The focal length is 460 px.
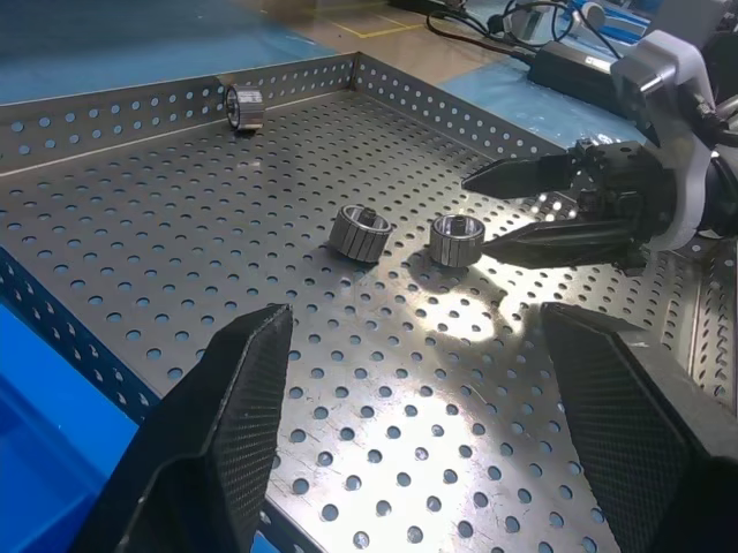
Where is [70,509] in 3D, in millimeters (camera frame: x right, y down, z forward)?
(-79, 61, 115)

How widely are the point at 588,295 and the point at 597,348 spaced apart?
0.25 metres

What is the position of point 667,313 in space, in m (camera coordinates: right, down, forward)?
(0.204, 0.025, 0.305)

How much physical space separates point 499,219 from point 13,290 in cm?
31.1

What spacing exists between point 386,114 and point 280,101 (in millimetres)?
111

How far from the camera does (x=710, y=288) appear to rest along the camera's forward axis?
1.074 ft

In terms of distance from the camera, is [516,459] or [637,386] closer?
[637,386]

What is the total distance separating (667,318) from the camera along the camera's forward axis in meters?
0.30

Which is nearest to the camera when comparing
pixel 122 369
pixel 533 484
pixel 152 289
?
pixel 122 369

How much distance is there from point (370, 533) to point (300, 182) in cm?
24.2

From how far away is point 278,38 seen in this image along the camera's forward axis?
1.852 feet

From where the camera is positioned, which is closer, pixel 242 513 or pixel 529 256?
pixel 242 513

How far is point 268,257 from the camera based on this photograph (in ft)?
0.87

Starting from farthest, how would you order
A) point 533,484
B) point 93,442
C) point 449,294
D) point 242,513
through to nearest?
point 449,294, point 533,484, point 93,442, point 242,513

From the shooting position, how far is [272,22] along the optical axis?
610mm

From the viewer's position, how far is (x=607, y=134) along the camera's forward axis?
0.57m

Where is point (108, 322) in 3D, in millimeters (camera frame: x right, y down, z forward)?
(-121, 21, 204)

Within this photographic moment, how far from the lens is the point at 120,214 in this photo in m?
0.26

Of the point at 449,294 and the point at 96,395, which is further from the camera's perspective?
the point at 449,294

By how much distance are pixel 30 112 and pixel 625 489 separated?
0.33 m

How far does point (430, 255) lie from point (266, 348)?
218 mm

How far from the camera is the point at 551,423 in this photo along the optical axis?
0.714 feet

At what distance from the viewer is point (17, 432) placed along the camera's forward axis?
15.1 centimetres
